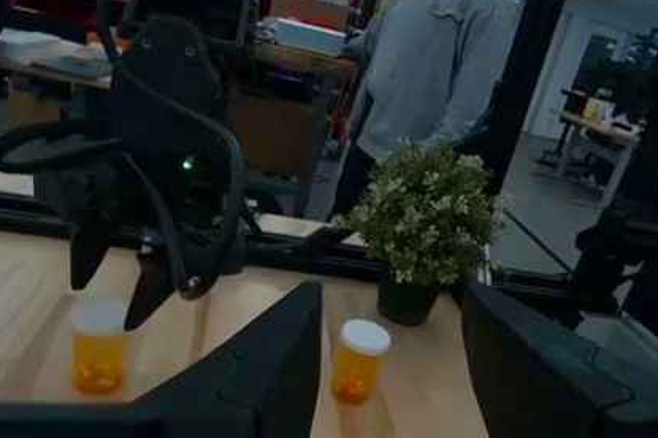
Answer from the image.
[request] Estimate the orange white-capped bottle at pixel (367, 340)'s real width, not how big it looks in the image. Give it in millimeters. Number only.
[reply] 40
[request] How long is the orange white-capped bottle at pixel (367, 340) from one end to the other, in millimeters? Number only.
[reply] 77
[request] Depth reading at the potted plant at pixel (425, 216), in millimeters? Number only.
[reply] 525
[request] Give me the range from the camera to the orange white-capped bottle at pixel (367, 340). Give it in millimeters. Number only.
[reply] 465
